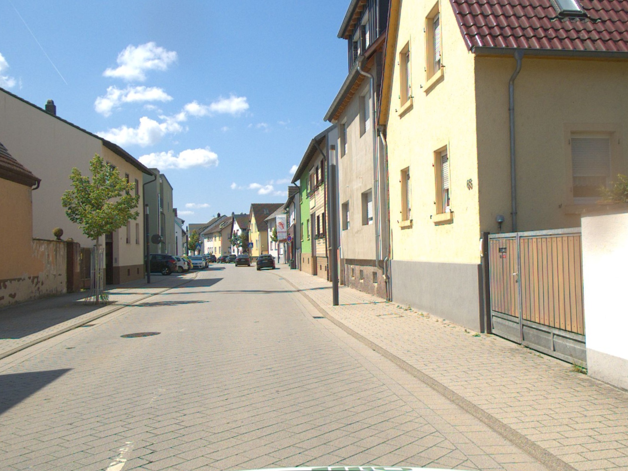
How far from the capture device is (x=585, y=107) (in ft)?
36.9

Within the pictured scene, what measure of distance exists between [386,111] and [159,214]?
52.9 meters

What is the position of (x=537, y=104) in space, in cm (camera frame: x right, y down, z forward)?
(410, -229, 1151)

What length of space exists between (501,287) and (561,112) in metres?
3.51

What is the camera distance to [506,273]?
34.1 ft

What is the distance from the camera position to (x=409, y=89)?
16.8 meters

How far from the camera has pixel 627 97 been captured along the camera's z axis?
11.8 metres

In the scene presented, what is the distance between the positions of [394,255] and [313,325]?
5263 mm

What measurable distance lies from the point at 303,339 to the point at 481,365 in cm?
409

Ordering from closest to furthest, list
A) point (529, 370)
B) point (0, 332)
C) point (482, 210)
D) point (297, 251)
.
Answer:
point (529, 370), point (482, 210), point (0, 332), point (297, 251)

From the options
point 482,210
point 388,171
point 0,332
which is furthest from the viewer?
point 388,171

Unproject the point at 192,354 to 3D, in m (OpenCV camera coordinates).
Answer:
(-1.87, 1.75, 9.87)

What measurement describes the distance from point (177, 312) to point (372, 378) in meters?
11.0

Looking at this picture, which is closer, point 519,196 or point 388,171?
point 519,196

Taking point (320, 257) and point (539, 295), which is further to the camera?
point (320, 257)

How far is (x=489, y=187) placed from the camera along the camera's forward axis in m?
11.3

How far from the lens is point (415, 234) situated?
627 inches

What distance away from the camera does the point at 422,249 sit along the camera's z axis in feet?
49.8

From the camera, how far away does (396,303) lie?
17.6m

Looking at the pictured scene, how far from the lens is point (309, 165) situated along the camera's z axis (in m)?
42.9

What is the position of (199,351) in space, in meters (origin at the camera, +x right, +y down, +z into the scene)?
(-1.82, 1.76, 10.11)

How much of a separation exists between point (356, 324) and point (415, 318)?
134cm

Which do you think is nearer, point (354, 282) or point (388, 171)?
point (388, 171)
